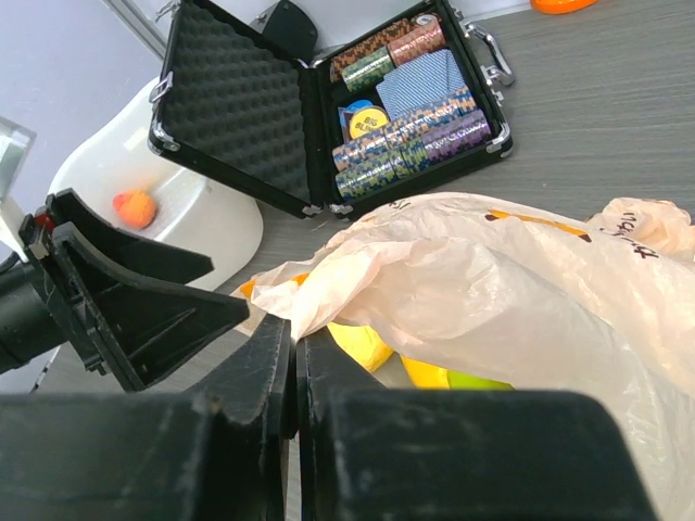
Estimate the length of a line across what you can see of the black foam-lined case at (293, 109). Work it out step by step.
Actual span ≈ 35.1 cm
Edge pixels: (154, 109), (501, 109)
Span in pixels = 501 - 154 = 347 px
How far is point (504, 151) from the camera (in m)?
0.484
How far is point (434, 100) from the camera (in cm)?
52.9
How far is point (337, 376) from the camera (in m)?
0.089
